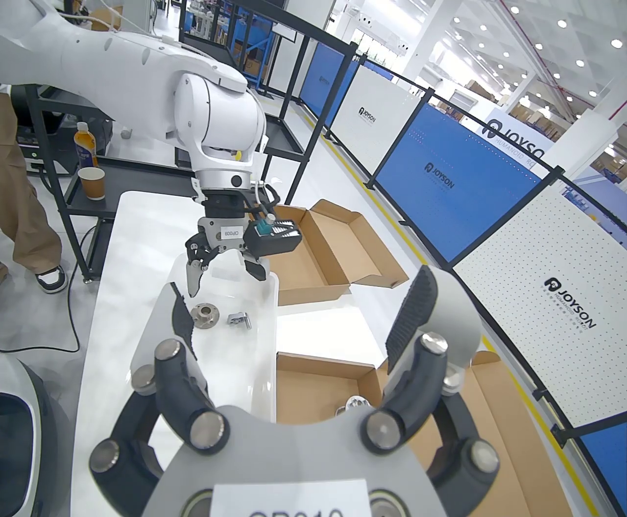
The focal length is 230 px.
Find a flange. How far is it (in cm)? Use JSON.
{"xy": [203, 313], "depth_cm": 45.0}
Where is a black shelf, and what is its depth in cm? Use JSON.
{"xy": [123, 181], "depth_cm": 82.5}
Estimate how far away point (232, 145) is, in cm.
30.2
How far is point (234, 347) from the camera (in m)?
0.43
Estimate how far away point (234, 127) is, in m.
0.28
